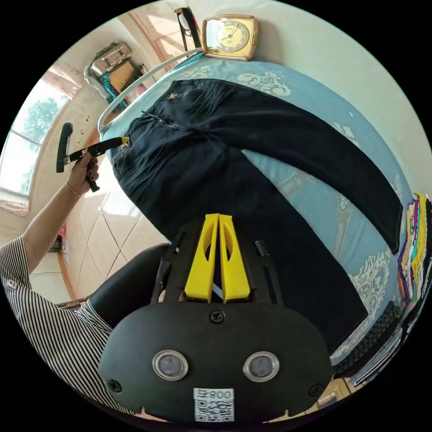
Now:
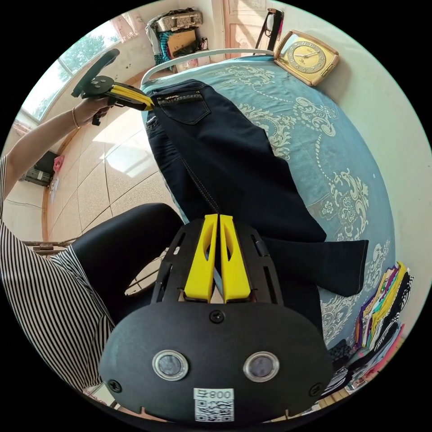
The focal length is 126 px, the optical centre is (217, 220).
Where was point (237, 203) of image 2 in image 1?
[210, 209]
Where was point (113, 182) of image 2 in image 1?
[116, 228]
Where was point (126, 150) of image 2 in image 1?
[117, 195]
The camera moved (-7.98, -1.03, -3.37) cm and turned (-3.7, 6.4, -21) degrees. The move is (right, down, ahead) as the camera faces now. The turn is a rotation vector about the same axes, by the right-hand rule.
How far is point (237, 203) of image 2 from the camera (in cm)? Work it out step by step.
Same point in image 1: (210, 209)
Lens distortion: small
With the camera's turn undone = (210, 209) rotated by (3.7, -6.4, 21) degrees = (202, 196)
Disparity in x = 202 − 237 = -35 px
Pixels from centre = 202 − 217 = -15 px
Depth = (focal length × move right − pixels from centre × move ahead) / disparity = (126 × (-7.98) − (-15) × (-3.37)) / (-35) = (-1005.48 − 50.55) / (-35) = -1056.03 / (-35) = 30.2 cm
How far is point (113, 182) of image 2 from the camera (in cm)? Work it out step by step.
Same point in image 1: (116, 228)
Lens distortion: too large to triangulate
Depth by eye ≈ 96.7 cm
